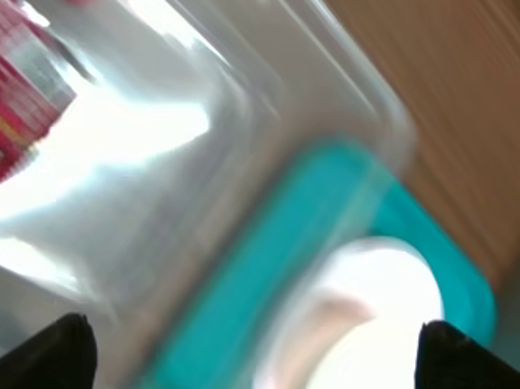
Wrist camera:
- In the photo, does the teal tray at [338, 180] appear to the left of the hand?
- No.
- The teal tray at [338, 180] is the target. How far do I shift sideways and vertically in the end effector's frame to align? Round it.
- Right: 2in and down: 4in.
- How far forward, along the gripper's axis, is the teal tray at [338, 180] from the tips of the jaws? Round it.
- 10in.
